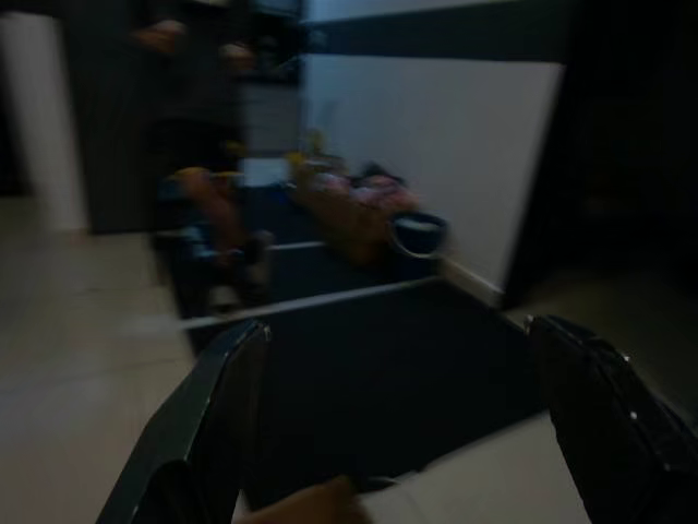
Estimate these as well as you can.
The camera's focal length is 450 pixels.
Question: Next: the spot at (184, 403) or the spot at (548, 333), which is closer to the camera?
Answer: Looks like the spot at (184, 403).

Question: For the log: distance between the spot at (644, 402) and the spot at (565, 453) in mm?
Answer: Somewhere around 25 mm.

Question: Q: distance between the spot at (219, 371) and the spot at (257, 370) in mm?
Answer: About 23 mm.

Question: Compare the depth of the spot at (644, 402) and the spot at (257, 370). Which is farther?
Answer: The spot at (257, 370) is further away.

Question: What distance separates the spot at (565, 453) from the camera in mm?
Answer: Estimated at 92 mm.

Question: Tell me the distance from the viewpoint to the spot at (584, 464). Measure in mm.
Answer: Its depth is about 84 mm.

